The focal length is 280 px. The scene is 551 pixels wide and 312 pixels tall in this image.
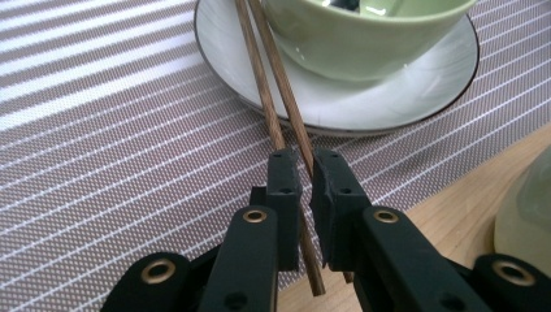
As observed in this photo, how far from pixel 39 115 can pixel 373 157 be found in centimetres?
20.4

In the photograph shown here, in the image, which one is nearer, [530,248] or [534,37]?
[530,248]

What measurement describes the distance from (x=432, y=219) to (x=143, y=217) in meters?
0.154

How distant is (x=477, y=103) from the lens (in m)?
0.195

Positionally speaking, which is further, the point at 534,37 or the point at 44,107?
the point at 534,37

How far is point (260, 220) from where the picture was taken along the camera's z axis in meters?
0.070

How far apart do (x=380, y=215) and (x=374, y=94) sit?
0.422ft

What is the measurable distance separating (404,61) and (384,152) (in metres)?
0.053

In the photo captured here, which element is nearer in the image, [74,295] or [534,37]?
[74,295]

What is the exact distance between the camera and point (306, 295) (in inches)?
5.22

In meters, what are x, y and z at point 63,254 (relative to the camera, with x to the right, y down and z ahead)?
(-0.102, 0.047, 0.134)

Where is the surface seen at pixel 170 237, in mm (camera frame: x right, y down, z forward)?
(-52, 41, 141)

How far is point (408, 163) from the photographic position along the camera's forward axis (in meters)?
0.169

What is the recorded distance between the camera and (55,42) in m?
0.198

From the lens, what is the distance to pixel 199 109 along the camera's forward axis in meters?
0.178

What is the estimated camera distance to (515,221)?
11.5 cm

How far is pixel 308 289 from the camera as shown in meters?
0.134

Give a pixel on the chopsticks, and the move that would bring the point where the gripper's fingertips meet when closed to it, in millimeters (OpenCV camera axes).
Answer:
(280, 78), offset (-8, -44, 21)
